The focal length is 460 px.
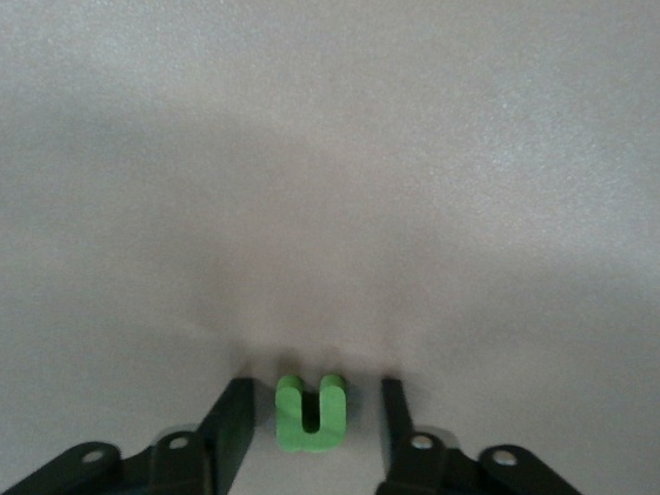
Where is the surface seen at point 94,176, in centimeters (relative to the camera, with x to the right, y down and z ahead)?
(-7.2, -2.1, 14.0)

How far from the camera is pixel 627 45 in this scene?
13.2 cm

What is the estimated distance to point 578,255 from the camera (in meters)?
0.144

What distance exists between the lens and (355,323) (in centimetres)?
14.9

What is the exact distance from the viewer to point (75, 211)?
14.2 centimetres

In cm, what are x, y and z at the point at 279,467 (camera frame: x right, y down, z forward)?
(-1.8, 7.7, 15.9)

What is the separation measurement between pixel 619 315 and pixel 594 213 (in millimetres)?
36

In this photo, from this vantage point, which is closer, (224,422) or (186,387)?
(224,422)

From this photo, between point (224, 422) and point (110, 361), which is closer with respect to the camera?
point (224, 422)

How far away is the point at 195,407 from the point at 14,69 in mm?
117

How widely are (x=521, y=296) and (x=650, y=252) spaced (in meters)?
0.044

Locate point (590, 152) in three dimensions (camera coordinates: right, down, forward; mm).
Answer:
(81, -30, 138)

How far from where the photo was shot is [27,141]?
0.139m

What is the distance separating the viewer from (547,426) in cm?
15.6

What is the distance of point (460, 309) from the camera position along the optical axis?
0.485 ft

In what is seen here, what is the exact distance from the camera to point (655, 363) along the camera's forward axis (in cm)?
15.1

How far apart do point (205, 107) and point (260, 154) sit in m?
0.021

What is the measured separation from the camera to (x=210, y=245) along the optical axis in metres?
0.144

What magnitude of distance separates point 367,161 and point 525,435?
110 mm

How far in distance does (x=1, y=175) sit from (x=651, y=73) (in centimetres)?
19.9
